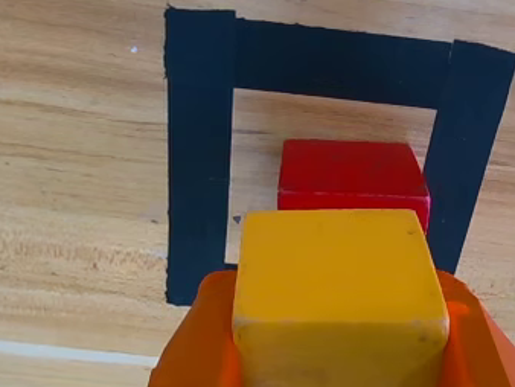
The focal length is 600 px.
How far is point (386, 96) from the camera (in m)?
0.180
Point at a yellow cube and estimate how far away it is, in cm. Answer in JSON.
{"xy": [339, 293], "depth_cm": 12.3}
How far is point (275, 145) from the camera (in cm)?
18.9
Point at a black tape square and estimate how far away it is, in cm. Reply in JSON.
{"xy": [197, 139], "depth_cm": 18.8}
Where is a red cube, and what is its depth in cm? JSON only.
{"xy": [354, 172], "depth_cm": 16.7}
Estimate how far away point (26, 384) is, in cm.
24.3
